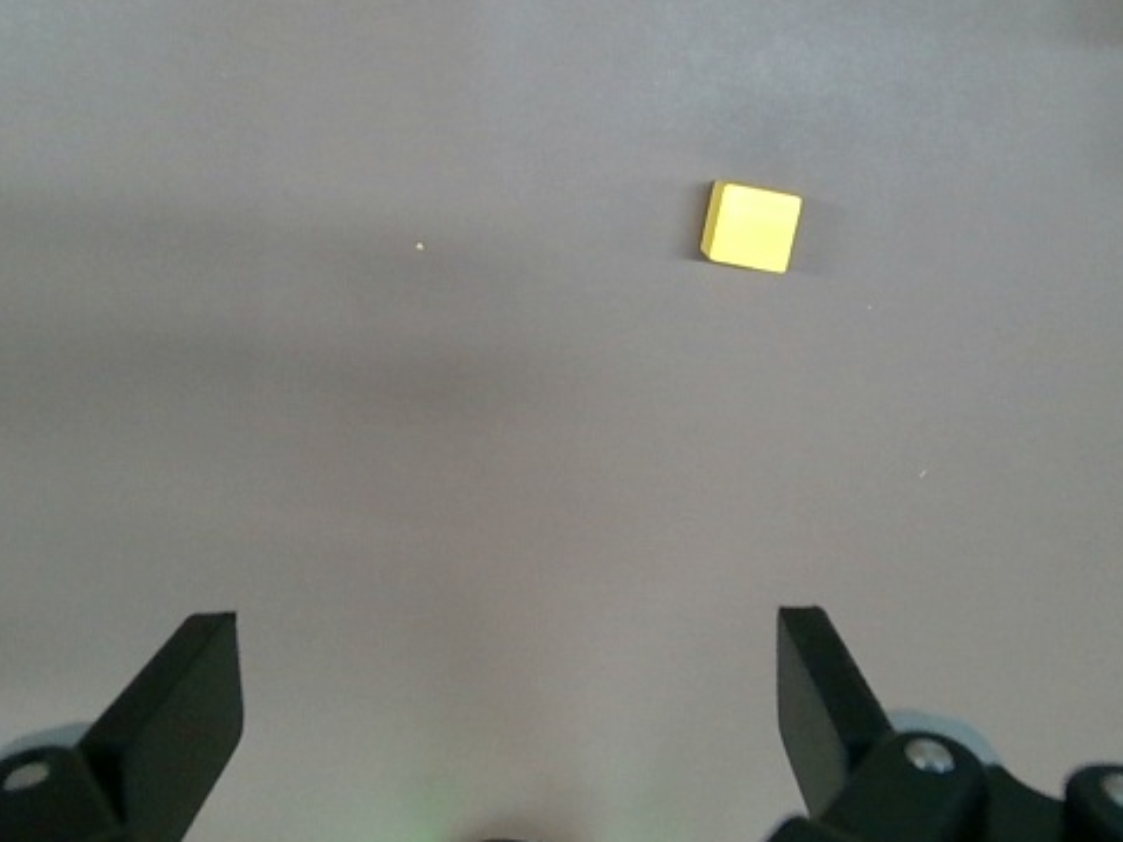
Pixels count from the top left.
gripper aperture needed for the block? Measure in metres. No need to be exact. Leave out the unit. 0.06
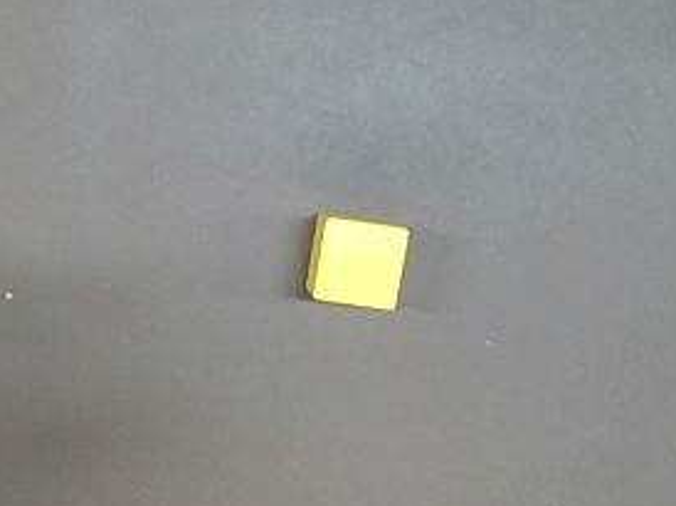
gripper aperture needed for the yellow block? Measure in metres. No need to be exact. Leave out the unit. 0.06
